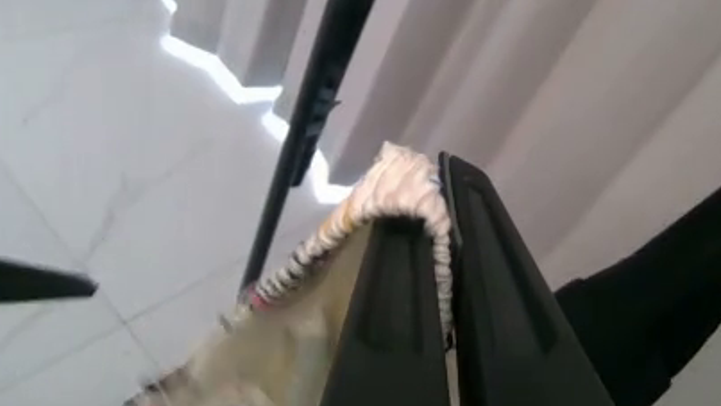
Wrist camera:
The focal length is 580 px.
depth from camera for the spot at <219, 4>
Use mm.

Roughly 1374 mm from the viewpoint.

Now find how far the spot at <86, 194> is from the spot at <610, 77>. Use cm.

approx 96.9 cm

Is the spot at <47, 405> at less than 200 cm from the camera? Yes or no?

yes

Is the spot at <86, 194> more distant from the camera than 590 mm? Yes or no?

yes

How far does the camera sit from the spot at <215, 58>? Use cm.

Depth: 145.9 cm.

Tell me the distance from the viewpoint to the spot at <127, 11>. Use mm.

About 1517 mm from the camera.

